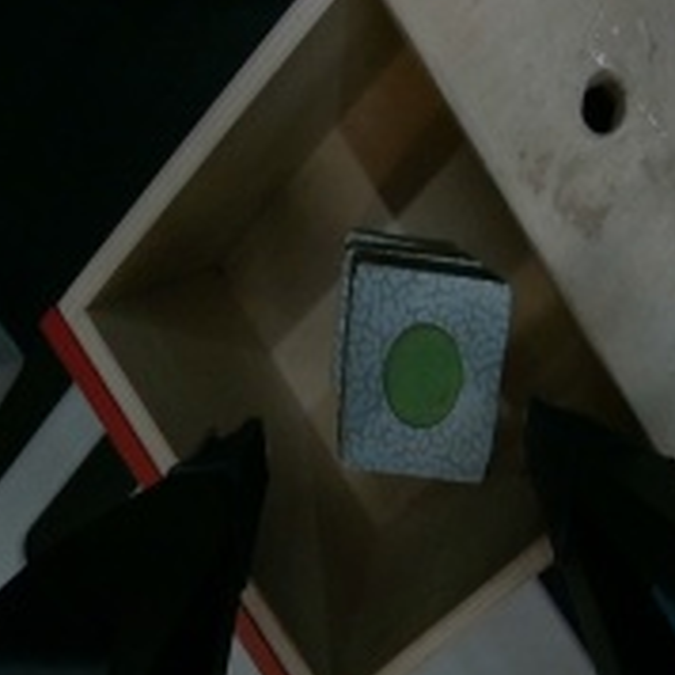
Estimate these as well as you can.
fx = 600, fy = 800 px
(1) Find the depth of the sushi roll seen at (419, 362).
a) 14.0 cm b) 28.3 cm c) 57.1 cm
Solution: a
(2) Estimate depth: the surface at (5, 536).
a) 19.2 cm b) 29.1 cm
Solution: b
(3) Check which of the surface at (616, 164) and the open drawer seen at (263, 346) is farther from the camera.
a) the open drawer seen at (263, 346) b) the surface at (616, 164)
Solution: a
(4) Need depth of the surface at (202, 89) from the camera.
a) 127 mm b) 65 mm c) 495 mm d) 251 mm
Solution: d
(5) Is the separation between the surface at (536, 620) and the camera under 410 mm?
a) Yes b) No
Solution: a
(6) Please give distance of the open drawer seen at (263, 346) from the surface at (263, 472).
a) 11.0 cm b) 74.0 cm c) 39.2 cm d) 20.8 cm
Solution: a
